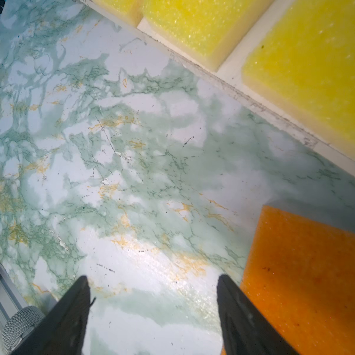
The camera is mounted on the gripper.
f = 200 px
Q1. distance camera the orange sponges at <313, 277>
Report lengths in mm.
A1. About 129 millimetres from the camera.

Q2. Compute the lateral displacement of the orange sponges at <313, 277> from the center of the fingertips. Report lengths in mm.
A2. For the orange sponges at <313, 277>: 105 millimetres right.

